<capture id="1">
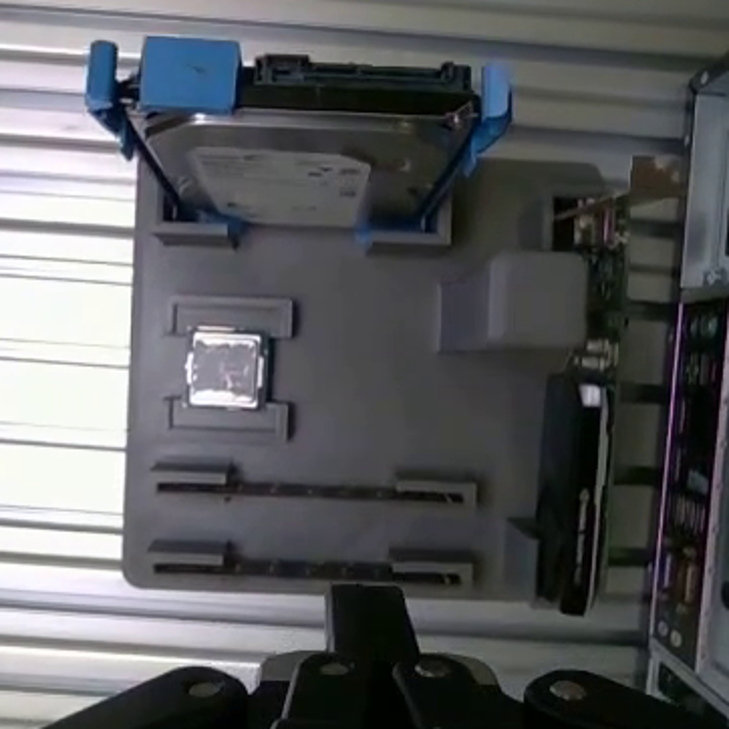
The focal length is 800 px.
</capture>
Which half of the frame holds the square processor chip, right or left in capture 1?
Left
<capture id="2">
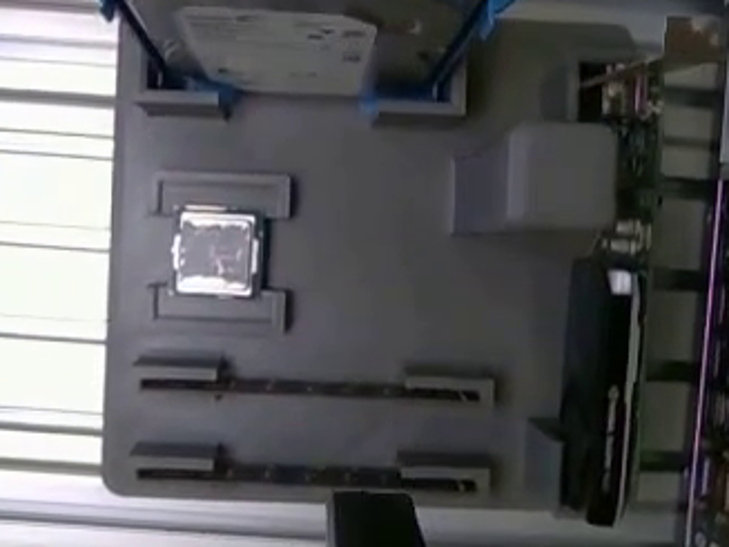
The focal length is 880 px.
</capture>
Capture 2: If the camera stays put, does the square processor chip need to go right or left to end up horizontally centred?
Right
